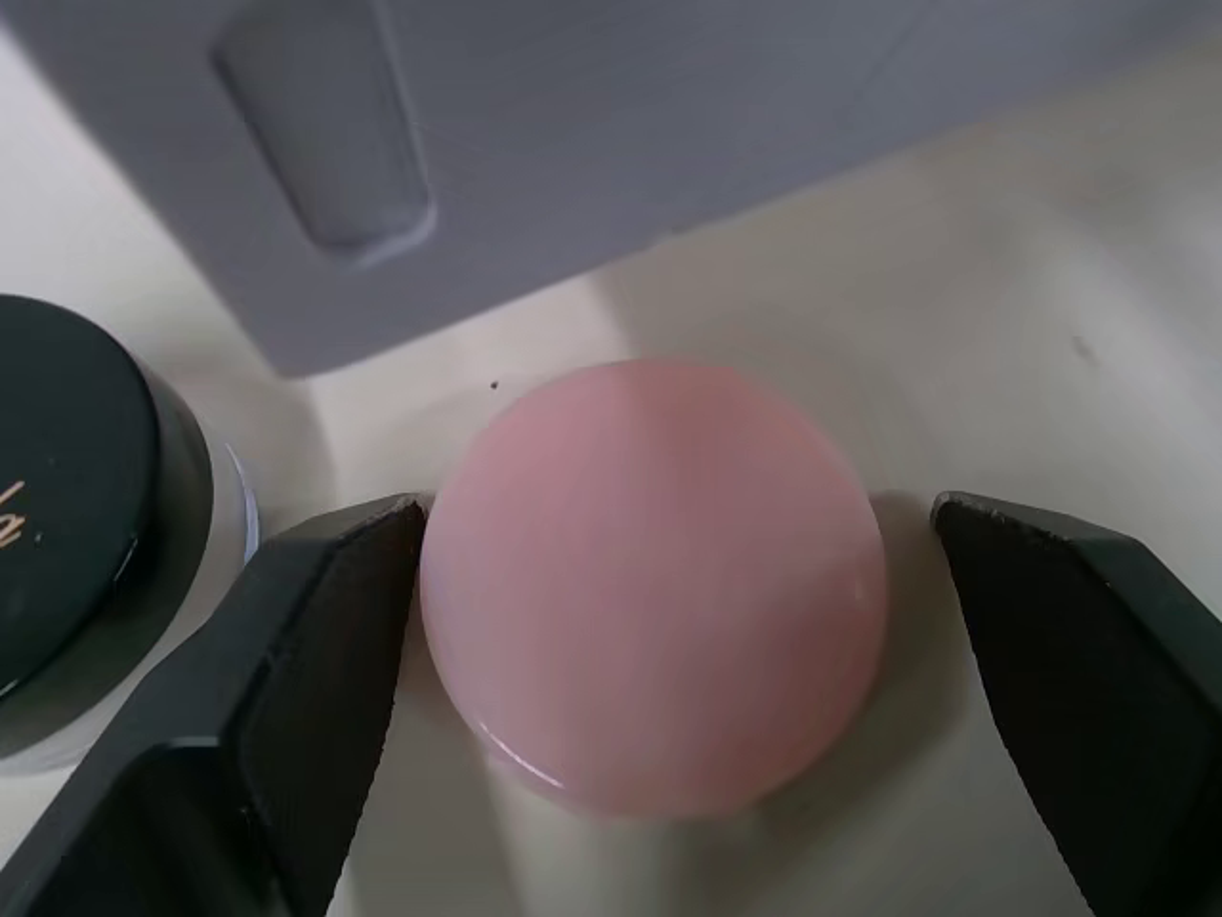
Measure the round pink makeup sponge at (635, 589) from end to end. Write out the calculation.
Physical span ≈ 5.2 cm
Endpoints: (422, 589), (884, 589)
Span in pixels = 884 − 422 = 462 px
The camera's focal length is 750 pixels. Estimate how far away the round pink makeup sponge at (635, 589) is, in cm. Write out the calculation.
Depth = focal length × physical span ÷ span in pixels = 750 × 5.2 ÷ 462 = 8.4 cm
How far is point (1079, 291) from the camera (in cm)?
11.6
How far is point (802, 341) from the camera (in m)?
0.113
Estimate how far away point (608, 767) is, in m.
0.076
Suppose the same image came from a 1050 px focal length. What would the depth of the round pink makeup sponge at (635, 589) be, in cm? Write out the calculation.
Depth = focal length × physical span ÷ span in pixels = 1050 × 5.2 ÷ 462 = 11.8 cm
